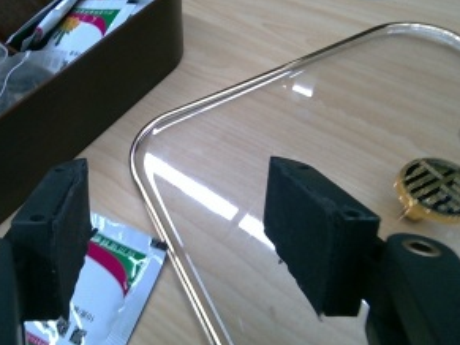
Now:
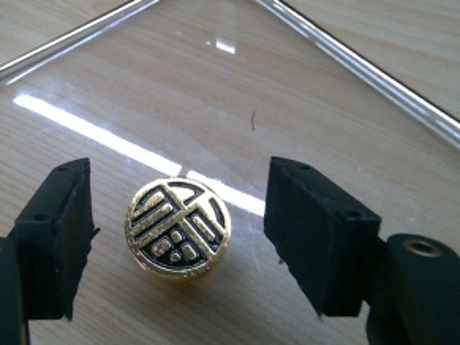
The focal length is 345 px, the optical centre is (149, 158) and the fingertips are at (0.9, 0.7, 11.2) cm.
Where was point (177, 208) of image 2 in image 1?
[437, 178]
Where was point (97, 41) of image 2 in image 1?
[317, 68]
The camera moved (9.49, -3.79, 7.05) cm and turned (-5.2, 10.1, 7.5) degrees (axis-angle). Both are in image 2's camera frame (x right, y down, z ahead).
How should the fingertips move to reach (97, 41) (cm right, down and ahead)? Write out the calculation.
In image 1: (317, 68)
Lens distortion: small
With the camera's turn undone = (317, 68) rotated by (5.2, -10.1, -7.5) degrees = (237, 24)
Disparity in x = 237 - 97 = 140 px
Pixels from centre = 237 - 149 = 88 px
Depth = (focal length · move right - pixels from centre · move ahead) / disparity = (345 · 9.49 - 88 · 7.05) / 140 = (3274.05 - 620.4) / 140 = 2653.65 / 140 = 19.0 cm
Right of the camera = (x - centre x) · depth / focal length = (97 - 149) · 19.0 / 345 = -2.9 cm
Down from the camera = (y - centre y) · depth / focal length = (41 - 158) · 19.0 / 345 = -6.4 cm
Offset = (right, down, depth) - fingertips = (-2.9, -6.4, 19.0) - (0.9, 0.7, 11.2) = (-3.8, -7.1, 7.8) cm
If I closed now, would that point be between the fingertips? no
